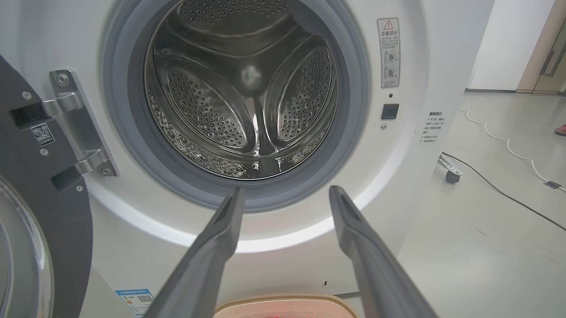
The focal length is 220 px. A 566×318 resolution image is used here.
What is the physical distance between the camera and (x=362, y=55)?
23.9 cm

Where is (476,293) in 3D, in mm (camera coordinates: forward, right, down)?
(499, 474, 335)

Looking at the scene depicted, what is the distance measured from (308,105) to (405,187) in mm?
330

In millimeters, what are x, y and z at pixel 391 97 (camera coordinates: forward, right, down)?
(271, 139, -74)

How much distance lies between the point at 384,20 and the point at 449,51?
83 millimetres

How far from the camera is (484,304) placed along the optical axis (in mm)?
474

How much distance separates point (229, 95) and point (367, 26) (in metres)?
0.369

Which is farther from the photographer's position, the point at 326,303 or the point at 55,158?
the point at 326,303

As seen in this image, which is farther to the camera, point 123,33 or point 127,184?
point 127,184

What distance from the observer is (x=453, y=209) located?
0.763m

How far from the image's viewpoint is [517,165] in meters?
1.021

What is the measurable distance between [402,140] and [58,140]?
0.400 meters

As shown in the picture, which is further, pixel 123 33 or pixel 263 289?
pixel 263 289

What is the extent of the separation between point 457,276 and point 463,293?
46mm

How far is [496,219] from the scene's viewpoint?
716 mm

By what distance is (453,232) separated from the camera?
670 mm

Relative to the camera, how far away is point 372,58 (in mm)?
245

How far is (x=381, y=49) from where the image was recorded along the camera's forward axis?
9.45 inches

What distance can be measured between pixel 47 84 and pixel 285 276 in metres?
0.437

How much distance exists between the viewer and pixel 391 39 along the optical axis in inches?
9.28

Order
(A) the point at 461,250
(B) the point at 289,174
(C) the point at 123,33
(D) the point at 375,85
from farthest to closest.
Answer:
(A) the point at 461,250 → (B) the point at 289,174 → (D) the point at 375,85 → (C) the point at 123,33

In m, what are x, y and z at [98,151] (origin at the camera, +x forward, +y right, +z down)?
(0.254, -0.222, -0.006)

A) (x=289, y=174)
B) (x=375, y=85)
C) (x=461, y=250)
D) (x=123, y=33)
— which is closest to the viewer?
(x=123, y=33)
